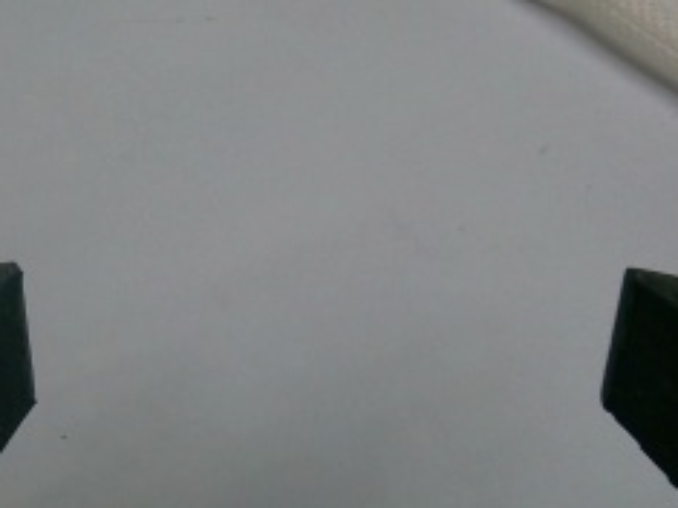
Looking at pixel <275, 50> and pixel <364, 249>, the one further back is pixel <275, 50>.
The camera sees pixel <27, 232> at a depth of seven inches.
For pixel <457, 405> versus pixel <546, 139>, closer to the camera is pixel <457, 405>.
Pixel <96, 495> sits six inches from the camera.
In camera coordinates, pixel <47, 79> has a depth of nine inches.
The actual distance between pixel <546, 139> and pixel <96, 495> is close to eight inches.
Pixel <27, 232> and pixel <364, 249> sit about four inches from each other.
